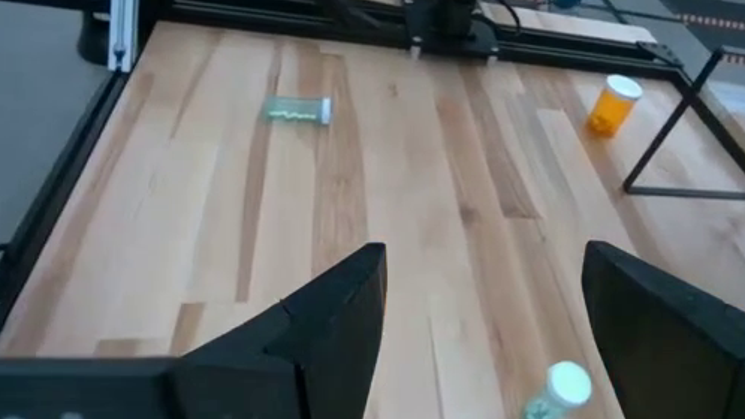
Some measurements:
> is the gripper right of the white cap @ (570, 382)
nope
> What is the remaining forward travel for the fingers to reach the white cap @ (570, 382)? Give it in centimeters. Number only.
13.7
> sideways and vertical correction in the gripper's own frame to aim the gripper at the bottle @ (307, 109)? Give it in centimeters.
left by 15.3 / down by 5.4
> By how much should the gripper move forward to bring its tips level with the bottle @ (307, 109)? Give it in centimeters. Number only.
40.5
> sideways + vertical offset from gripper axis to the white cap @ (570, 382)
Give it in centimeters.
right by 6.8 / down by 16.4
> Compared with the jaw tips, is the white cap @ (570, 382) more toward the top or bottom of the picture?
bottom
